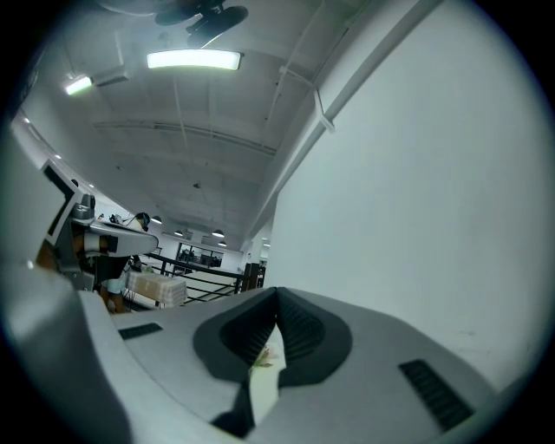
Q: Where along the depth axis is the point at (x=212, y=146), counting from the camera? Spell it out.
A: two hundred fifty-eight centimetres
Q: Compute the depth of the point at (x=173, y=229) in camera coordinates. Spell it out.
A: five hundred seventy-two centimetres
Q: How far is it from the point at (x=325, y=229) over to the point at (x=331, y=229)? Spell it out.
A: four centimetres
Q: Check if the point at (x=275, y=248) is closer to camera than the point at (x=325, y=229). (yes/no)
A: no
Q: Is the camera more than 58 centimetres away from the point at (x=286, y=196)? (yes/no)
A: yes
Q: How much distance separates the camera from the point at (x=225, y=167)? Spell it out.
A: three hundred twenty-one centimetres
